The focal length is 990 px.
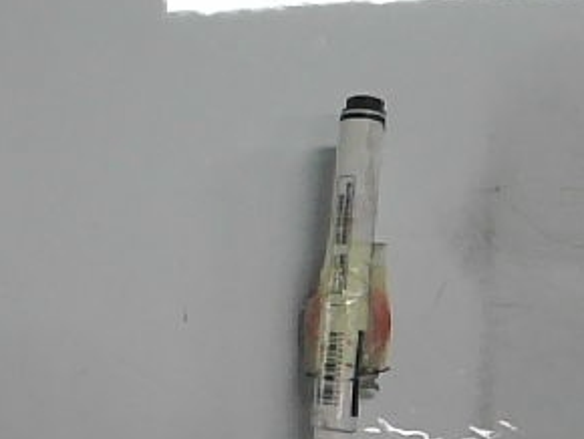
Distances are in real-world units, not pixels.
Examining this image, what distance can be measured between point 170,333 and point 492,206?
4.94 inches

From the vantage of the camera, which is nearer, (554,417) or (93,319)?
(93,319)

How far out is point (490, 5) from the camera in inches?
15.21

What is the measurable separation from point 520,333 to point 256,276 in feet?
0.313

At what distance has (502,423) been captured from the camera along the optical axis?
0.355 metres

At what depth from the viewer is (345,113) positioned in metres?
0.345

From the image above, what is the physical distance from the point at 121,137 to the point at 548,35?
16.4 centimetres

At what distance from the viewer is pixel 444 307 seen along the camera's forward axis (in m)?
0.360

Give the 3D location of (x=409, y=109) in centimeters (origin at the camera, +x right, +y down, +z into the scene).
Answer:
(4.2, -4.0, 37.3)

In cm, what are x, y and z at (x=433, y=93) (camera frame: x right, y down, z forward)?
(5.1, -4.6, 37.6)

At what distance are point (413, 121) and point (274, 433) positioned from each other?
0.407 feet

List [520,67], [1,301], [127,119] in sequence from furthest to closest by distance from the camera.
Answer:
[520,67]
[127,119]
[1,301]

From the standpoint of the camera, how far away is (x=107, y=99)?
353mm

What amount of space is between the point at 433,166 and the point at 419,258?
0.035 meters

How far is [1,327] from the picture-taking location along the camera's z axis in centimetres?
32.9

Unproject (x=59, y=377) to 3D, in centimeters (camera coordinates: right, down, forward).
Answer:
(-7.9, 5.4, 32.9)

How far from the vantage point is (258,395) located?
1.119 ft

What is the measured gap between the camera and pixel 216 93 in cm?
36.1

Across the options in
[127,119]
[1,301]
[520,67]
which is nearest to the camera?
[1,301]

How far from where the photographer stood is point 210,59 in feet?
1.191

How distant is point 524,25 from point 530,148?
47mm

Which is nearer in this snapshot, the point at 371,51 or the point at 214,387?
the point at 214,387
